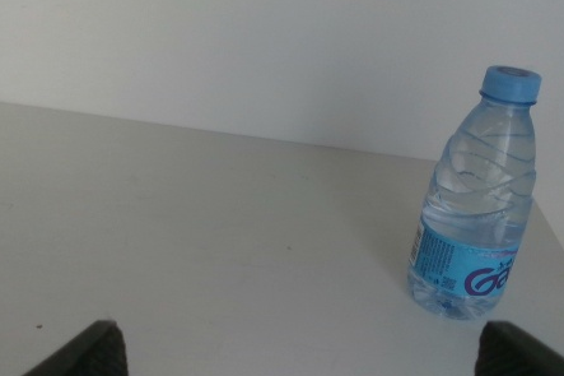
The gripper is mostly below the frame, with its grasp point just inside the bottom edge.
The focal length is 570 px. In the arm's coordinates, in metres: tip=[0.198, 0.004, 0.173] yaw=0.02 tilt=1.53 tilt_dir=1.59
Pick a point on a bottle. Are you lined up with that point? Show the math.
Bottle: at (479, 199)
Going straight down, the gripper lands: below the picture
Offset right in the picture ≈ 0.120 m
Offset up in the picture ≈ 0.227 m
Picture right, in the arm's axes = (cos(yaw), sin(yaw)) = (cos(0.02), sin(0.02)) = (1.000, 0.020)
Picture up, in the arm's axes = (-sin(yaw), cos(yaw)) = (-0.020, 1.000)
Move = offset right × picture right + offset up × picture up = 0.120 × (1.000, 0.020) + 0.227 × (-0.020, 1.000) = (0.115, 0.229) m
Goal = tip + move = (0.198, 0.004) + (0.115, 0.229) = (0.313, 0.233) m
Distance to move = √(0.115² + 0.229²) = 0.256 m
Lined up (within 0.02 m)? 0.256 ≥ 0.02, so no
